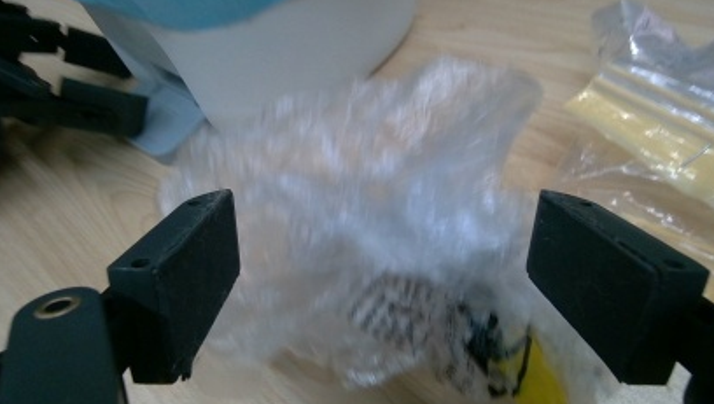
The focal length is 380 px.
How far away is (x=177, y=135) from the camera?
20.7 centimetres

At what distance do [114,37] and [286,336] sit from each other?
19.7cm

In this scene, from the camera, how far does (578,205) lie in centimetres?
8.2

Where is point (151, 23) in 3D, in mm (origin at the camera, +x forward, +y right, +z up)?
(156, -86, 75)

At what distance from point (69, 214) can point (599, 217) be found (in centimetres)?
23.6

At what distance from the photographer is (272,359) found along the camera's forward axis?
14.3 centimetres

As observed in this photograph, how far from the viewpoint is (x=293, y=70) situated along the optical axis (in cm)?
18.8

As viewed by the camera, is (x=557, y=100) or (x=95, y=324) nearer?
(x=95, y=324)

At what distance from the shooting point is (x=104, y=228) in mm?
190

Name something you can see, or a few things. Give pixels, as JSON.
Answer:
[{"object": "wrapper", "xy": [359, 243]}]

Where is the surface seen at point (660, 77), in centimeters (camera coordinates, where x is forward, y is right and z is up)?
(15.5, 12.4, 5.1)

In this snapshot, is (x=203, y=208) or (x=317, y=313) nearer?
(x=203, y=208)

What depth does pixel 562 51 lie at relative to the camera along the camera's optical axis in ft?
0.76

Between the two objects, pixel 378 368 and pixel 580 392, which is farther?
pixel 378 368

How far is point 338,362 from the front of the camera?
138 millimetres

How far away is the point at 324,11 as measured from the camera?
17.6 centimetres

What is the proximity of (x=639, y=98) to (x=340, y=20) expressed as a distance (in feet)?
0.45
